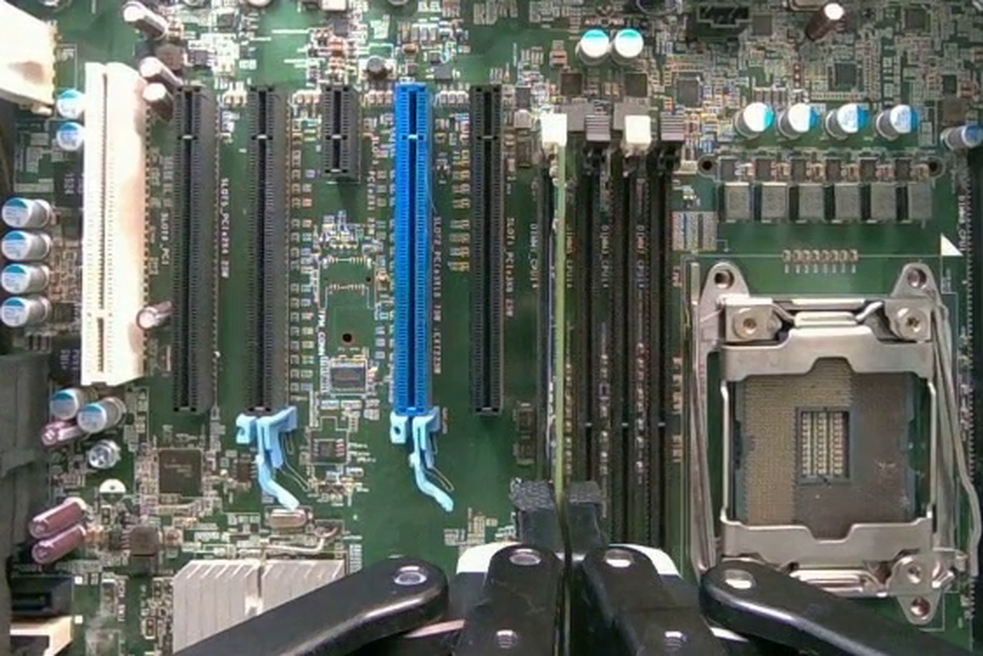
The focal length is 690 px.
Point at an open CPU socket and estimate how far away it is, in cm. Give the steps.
Location: (822, 424)
Edges: (691, 441), (960, 443)
Size in the image = sqrt((960 - 691)^2 + (443 - 441)^2) = 269 px
True size ≈ 7.7 cm
Distance = focal length * true size / size in the image = 690 * 7.7 / 269 = 19.8 cm
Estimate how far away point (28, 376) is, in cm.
18.3
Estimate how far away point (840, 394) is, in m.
0.194
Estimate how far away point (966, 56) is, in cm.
20.0
